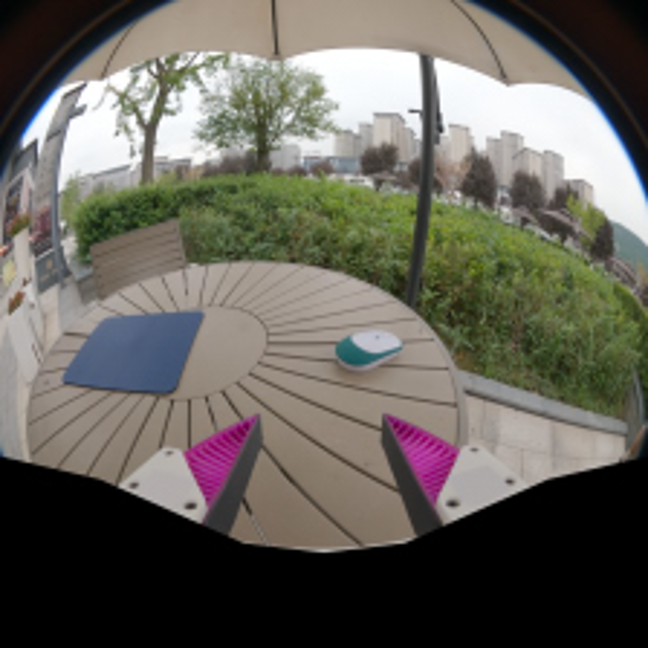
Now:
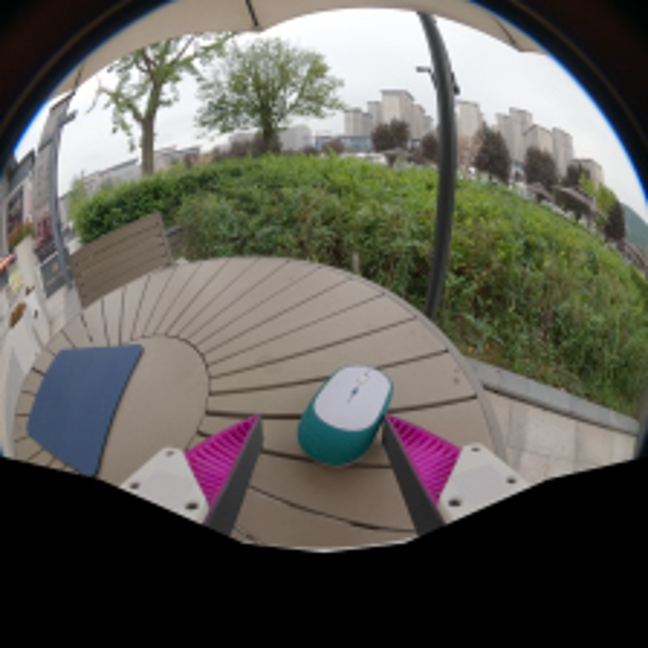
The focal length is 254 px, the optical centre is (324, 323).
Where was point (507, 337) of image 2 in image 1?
[479, 346]
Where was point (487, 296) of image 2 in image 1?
[460, 310]
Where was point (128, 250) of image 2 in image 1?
[147, 250]
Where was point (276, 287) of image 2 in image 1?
[298, 282]
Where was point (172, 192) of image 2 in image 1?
[170, 202]
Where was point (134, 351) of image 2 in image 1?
[196, 316]
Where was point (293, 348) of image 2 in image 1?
[319, 314]
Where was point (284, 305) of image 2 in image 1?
[307, 292]
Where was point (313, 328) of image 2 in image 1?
[330, 304]
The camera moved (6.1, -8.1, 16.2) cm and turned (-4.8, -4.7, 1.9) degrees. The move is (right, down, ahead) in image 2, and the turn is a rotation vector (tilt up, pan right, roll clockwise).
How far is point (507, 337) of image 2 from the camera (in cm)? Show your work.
Same point in image 1: (479, 346)
Lens distortion: too large to triangulate
Depth by eye ≈ 118.1 cm
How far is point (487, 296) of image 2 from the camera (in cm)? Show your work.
Same point in image 1: (460, 310)
Lens distortion: too large to triangulate
Depth by eye ≈ 122.0 cm
